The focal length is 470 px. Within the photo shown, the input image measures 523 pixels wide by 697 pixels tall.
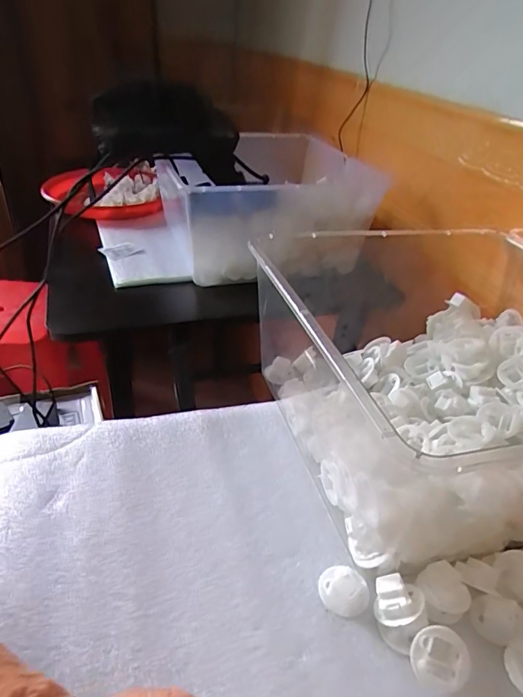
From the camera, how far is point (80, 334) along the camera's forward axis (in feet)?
1.832

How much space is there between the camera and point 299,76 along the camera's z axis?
1031 millimetres

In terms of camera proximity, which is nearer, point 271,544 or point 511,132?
point 271,544

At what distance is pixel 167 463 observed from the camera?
39.4cm

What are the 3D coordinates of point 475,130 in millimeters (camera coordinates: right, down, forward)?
(245, -250, 541)

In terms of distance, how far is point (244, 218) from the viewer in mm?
659

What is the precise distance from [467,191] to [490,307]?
0.481 ft

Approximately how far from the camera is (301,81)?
1029mm

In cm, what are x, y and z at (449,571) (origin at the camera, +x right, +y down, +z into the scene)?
(12.3, 14.6, 30.9)

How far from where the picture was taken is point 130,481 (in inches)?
14.68

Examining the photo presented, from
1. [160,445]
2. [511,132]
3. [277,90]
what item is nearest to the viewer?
[160,445]

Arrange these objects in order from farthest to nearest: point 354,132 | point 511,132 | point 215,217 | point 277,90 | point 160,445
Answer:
point 277,90, point 354,132, point 215,217, point 511,132, point 160,445

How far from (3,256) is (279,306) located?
0.836m

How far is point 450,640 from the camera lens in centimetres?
28.3

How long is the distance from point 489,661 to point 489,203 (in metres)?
0.460

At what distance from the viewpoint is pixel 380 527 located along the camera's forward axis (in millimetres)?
287

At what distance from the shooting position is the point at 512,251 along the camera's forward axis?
513 millimetres

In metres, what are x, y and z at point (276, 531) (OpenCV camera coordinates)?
(0.011, 0.136, 0.350)

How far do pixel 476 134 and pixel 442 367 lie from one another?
0.282 m

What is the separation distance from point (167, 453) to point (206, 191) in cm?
32.9

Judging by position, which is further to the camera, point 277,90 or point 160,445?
point 277,90

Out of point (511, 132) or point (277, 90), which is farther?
point (277, 90)

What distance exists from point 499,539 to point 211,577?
0.673 feet
